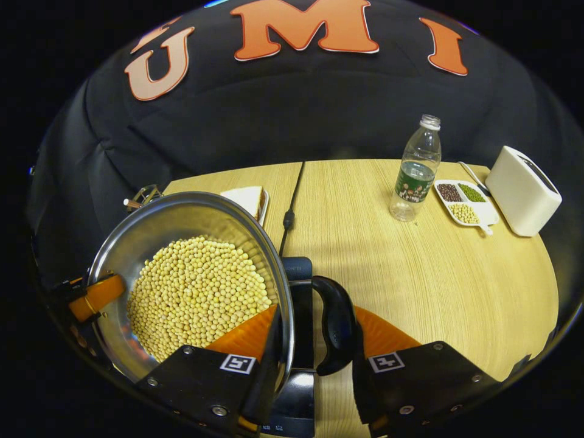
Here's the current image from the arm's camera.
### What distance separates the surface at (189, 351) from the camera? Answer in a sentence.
The surface at (189, 351) sits 6.5 centimeters from the camera.

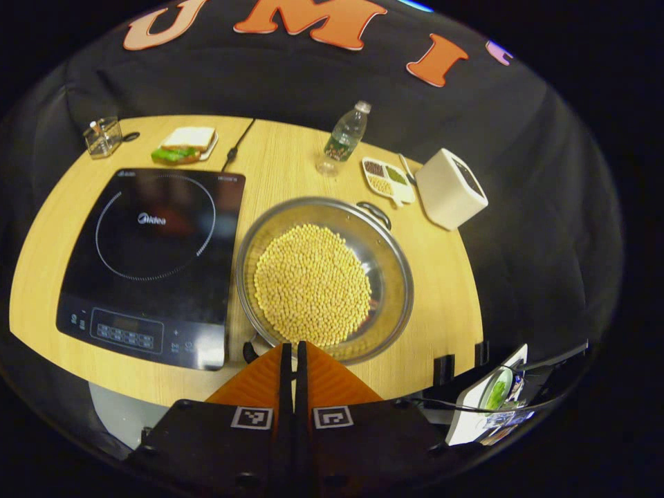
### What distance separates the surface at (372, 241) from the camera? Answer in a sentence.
The surface at (372, 241) sits 35.5 centimeters from the camera.

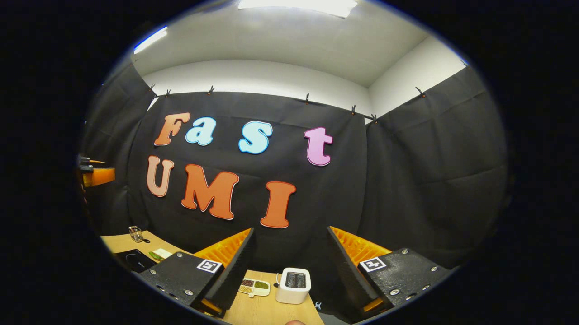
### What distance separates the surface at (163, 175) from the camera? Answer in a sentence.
The surface at (163, 175) sits 72.9 centimeters from the camera.

